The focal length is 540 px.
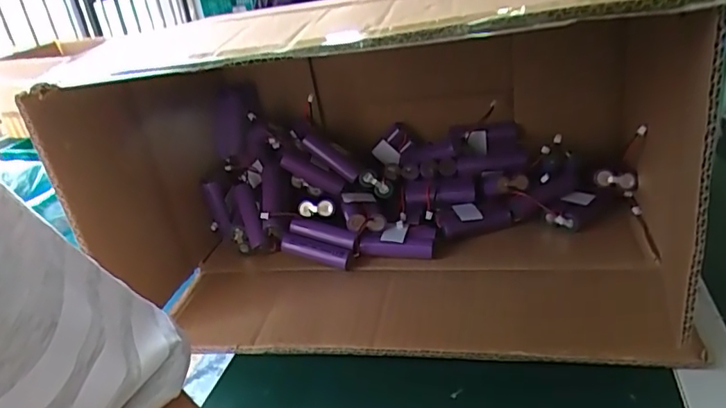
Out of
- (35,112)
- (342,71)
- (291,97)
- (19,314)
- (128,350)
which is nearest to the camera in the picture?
(19,314)

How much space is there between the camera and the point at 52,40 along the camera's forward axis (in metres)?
2.414

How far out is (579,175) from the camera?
49.2 centimetres

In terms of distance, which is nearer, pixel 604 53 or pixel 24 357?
pixel 24 357

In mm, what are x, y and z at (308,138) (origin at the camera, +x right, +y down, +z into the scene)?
(-54, -65, 529)

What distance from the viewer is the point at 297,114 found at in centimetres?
53.6

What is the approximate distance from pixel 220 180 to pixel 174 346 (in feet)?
0.984

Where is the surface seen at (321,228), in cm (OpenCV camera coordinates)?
(-3.8, 2.2, 48.8)

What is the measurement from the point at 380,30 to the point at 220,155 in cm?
30.8

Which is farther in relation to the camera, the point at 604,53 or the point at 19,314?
the point at 604,53

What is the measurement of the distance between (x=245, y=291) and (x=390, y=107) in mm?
269

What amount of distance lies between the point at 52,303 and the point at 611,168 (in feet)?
1.487

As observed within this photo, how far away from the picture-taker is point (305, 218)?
0.499 meters

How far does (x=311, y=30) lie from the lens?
1.157 ft

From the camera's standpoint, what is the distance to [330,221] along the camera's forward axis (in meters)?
0.495

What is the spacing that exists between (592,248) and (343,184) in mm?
231

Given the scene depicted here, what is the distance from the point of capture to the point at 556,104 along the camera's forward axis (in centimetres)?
57.9

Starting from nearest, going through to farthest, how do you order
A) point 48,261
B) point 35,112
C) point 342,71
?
point 48,261, point 35,112, point 342,71

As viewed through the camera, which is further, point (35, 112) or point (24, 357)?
point (35, 112)

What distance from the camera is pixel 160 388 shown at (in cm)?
25.3

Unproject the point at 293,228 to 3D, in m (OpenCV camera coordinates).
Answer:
(-0.064, 0.023, 0.494)

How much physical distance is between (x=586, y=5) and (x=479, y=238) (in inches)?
9.81

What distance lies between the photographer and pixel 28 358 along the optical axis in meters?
0.196
